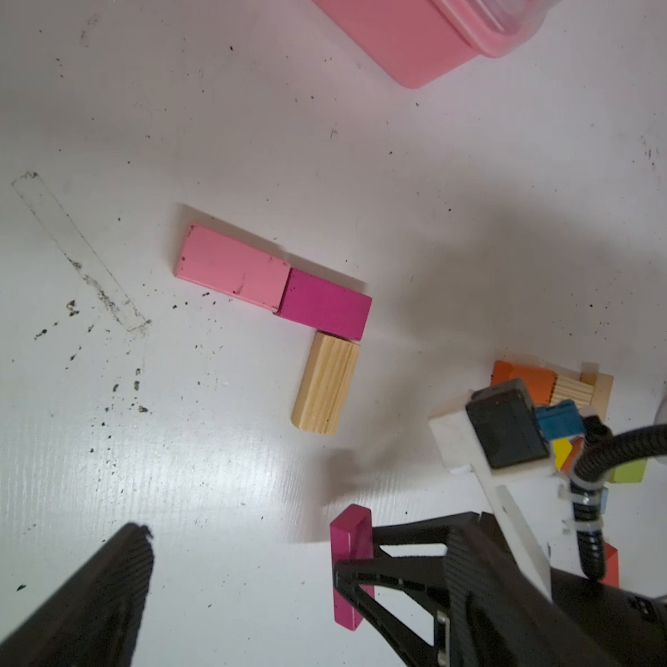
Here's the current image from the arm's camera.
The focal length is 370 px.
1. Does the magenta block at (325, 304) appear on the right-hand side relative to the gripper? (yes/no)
Yes
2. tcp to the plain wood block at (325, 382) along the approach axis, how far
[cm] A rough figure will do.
14
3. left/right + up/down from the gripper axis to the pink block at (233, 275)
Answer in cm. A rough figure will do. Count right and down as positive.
(-4, -2)
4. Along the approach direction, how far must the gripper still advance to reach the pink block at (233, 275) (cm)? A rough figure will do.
13
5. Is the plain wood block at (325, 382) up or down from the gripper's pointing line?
down
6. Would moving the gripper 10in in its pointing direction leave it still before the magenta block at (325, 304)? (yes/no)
No
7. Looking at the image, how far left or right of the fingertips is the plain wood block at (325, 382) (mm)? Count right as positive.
15
